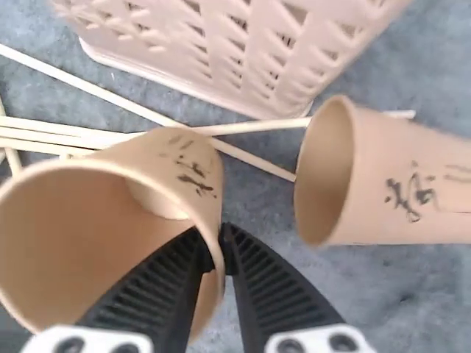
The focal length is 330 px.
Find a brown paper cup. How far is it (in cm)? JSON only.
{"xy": [381, 179], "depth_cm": 13.6}
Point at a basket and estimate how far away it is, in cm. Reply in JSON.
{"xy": [257, 58], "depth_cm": 13.0}
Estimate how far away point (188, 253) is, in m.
0.11
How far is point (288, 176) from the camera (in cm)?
20.2
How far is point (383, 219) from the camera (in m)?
0.14
